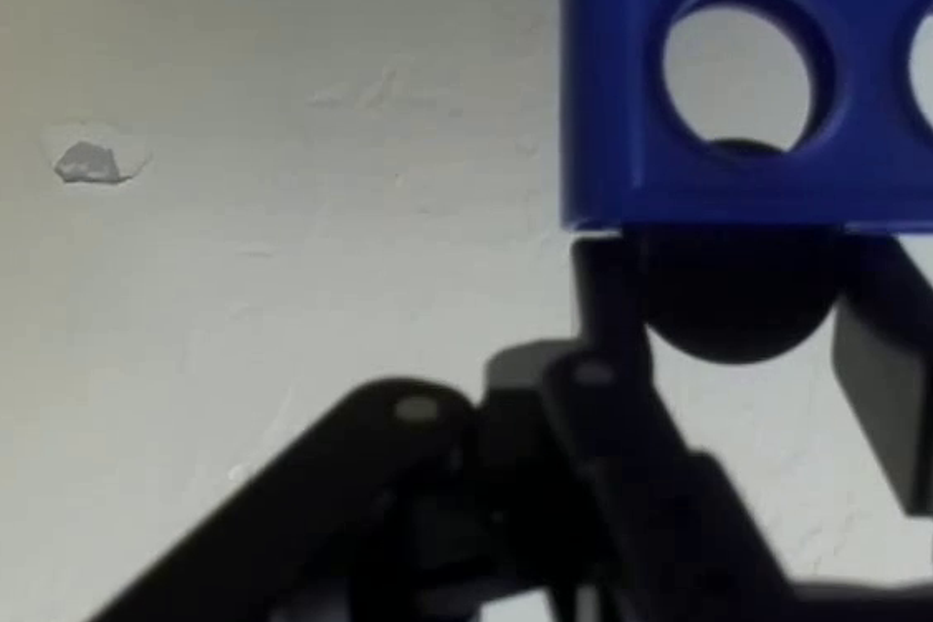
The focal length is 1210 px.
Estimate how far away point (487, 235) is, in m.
0.26
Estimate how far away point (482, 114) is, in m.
0.27
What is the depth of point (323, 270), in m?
0.25
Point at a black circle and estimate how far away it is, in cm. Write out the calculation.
Location: (740, 321)
Edges: (738, 229), (738, 364)
Size in pixels = 364 - 229 = 135 px
True size ≈ 1.9 cm
Distance = focal length × true size / size in pixels = 1210 × 1.9 / 135 = 17.0 cm
